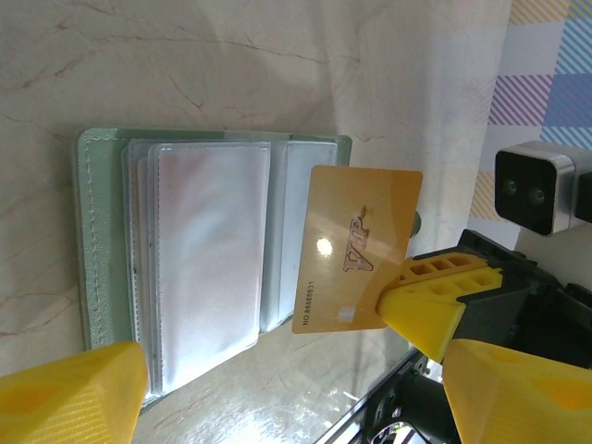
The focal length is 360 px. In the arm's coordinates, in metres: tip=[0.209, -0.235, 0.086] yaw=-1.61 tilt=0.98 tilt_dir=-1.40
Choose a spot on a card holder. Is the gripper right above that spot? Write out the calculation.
Card holder: pixel (103, 278)
Where the gripper would land: (155, 301)
Offset right in the picture ≈ -0.013 m
Offset up in the picture ≈ 0.011 m
Picture right, in the arm's axes = (cos(yaw), sin(yaw)) = (cos(-1.61), sin(-1.61)) = (-0.039, -0.999)
Picture up, in the arm's axes = (-sin(yaw), cos(yaw)) = (0.999, -0.039)
Move = offset right * picture right + offset up * picture up = -0.013 * (-0.039, -0.999) + 0.011 * (0.999, -0.039) = (0.011, 0.013) m
New position = tip + move = (0.209, -0.235) + (0.011, 0.013) = (0.220, -0.222) m
Distance to move = sqrt(0.011^2 + 0.013^2) = 0.017 m
Lined up (within 0.02 m)? 0.017 < 0.02, so yes
